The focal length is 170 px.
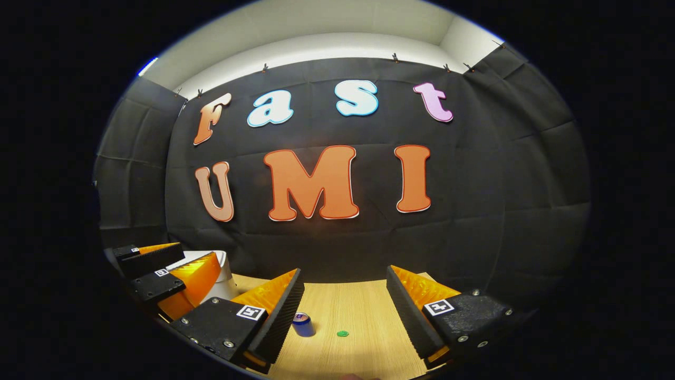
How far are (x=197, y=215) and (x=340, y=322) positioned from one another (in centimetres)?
84.4

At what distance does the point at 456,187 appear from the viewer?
618 mm

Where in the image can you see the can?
(301, 324)

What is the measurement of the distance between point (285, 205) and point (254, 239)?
0.793 ft

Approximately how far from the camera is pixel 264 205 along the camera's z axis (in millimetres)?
636

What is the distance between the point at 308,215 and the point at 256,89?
2.541ft

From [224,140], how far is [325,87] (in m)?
0.548

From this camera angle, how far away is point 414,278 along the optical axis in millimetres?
106

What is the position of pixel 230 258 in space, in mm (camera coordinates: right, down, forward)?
(-536, 363, 667)

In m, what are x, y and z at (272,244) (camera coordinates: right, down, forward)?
(-0.273, 0.238, 0.650)

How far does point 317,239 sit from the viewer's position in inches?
25.24

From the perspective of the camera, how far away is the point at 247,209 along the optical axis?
0.640 metres

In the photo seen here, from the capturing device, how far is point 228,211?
63.8 cm

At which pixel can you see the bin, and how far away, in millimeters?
(225, 282), 343 millimeters

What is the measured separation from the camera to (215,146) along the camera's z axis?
632 millimetres

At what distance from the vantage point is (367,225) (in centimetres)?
63.1
